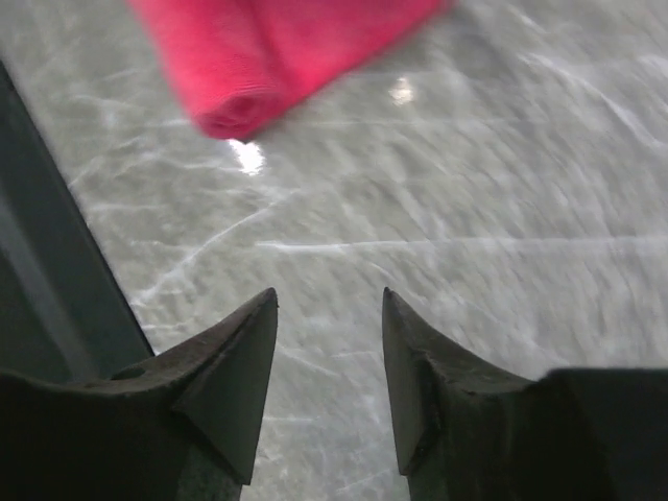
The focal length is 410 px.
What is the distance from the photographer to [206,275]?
0.919 feet

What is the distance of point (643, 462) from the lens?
0.03 meters

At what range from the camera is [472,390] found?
61 millimetres

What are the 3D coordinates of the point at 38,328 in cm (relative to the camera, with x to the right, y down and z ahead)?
(-22.0, 5.8, 29.2)

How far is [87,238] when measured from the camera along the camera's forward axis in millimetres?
282

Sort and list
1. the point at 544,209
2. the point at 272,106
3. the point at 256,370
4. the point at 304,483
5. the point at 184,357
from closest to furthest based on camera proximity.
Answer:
the point at 184,357, the point at 256,370, the point at 272,106, the point at 544,209, the point at 304,483

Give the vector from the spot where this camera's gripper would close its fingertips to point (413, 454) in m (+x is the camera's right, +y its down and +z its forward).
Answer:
(0.019, 0.022, -0.068)

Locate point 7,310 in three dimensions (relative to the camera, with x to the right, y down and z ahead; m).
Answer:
(-0.240, 0.045, 0.291)

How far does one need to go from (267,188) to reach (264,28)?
9.4 centimetres

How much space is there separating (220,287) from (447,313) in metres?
0.15

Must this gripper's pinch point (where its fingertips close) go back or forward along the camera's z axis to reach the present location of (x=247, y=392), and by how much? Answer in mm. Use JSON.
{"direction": "back", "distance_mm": 42}

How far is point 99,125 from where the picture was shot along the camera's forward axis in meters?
0.27

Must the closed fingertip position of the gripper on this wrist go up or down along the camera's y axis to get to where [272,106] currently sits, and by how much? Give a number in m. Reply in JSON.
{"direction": "up", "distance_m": 0.099}

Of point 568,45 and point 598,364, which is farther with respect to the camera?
point 598,364

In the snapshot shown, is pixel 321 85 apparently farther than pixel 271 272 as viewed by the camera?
No

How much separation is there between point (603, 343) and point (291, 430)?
0.728 feet

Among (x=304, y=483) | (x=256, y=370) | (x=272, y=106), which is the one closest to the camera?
(x=256, y=370)

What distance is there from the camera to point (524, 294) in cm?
26.6

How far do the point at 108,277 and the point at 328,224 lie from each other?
160 mm

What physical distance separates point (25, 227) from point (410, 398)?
1.013ft

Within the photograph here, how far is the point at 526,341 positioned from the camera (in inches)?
10.70

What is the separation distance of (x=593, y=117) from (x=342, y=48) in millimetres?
156

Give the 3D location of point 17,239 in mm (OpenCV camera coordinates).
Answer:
(-227, -6, 283)

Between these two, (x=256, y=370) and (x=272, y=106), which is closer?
(x=256, y=370)

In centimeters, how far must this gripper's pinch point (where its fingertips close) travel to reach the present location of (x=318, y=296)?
12.9

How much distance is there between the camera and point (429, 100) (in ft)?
0.82

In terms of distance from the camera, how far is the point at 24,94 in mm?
269
